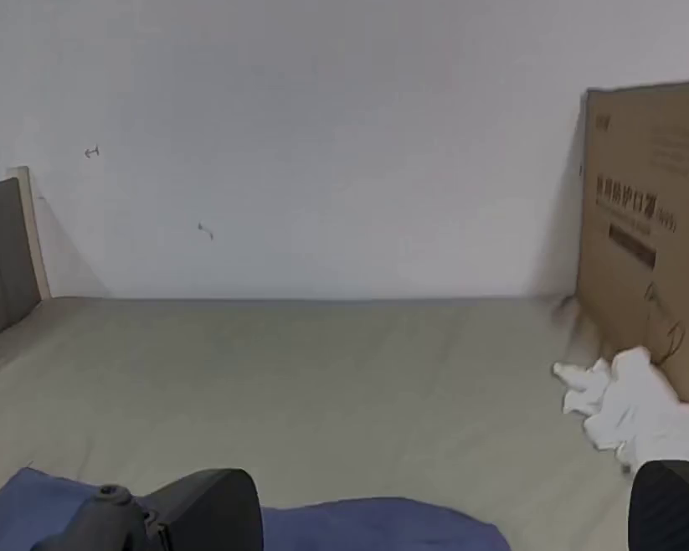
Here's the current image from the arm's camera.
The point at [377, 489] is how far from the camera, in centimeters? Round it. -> 54 cm
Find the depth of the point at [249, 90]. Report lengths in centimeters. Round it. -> 105 cm
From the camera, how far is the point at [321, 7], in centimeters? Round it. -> 96 cm
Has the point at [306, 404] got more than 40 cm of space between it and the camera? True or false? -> True
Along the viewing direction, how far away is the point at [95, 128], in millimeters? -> 1138 mm
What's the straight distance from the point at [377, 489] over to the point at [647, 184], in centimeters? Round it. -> 62 cm
